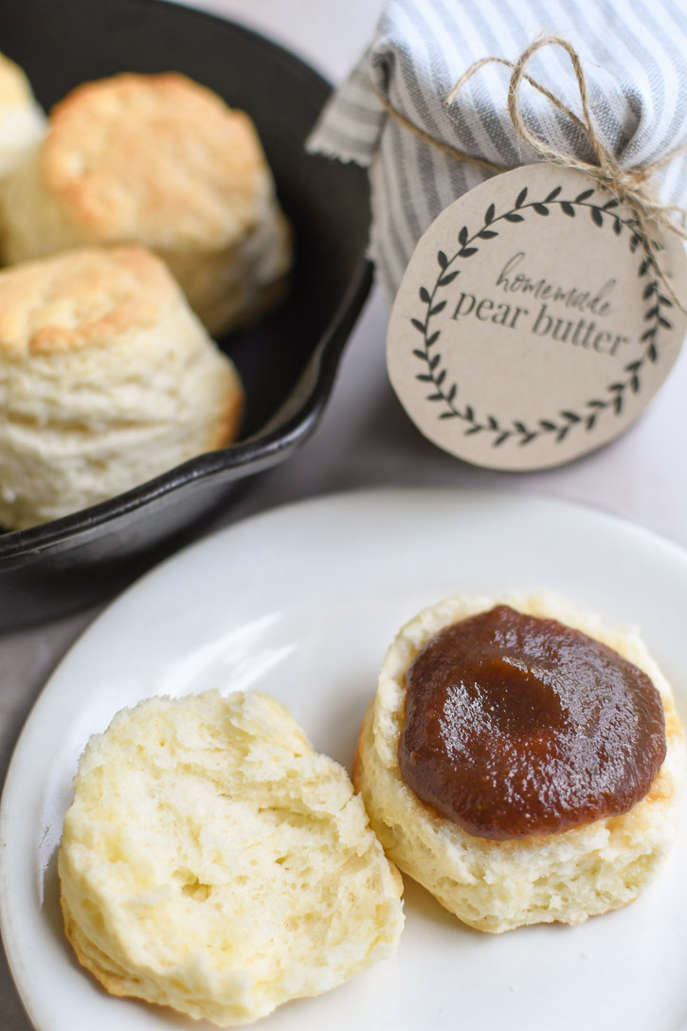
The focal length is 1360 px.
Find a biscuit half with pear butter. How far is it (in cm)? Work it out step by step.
Location: (521, 761)
Edges: (428, 609), (610, 906)
Size in the image = sqrt((610 - 428)^2 + (906 - 609)^2) = 348 px
Actual size ≈ 6.3 cm
Depth = focal length * actual size / size in the image = 1360 * 6.3 / 348 = 24.6 cm
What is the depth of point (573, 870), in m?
0.241
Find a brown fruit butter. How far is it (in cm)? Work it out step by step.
Location: (526, 727)
Edges: (406, 711), (664, 746)
Size in the image = sqrt((664 - 406)^2 + (746 - 711)^2) = 260 px
Actual size ≈ 4.7 cm
Depth = focal length * actual size / size in the image = 1360 * 4.7 / 260 = 24.6 cm
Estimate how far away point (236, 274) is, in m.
0.337
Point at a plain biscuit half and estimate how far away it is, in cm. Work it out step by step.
Location: (220, 862)
Edges: (81, 760), (365, 967)
Size in the image = sqrt((365 - 81)^2 + (967 - 760)^2) = 351 px
Actual size ≈ 6.2 cm
Depth = focal length * actual size / size in the image = 1360 * 6.2 / 351 = 24.0 cm
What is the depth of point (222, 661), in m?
0.279
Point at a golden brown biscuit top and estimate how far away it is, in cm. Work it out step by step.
Location: (155, 163)
Edges: (46, 138), (269, 189)
Size in the image = sqrt((269 - 46)^2 + (189 - 138)^2) = 229 px
Actual size ≈ 5.5 cm
Depth = focal length * actual size / size in the image = 1360 * 5.5 / 229 = 32.7 cm
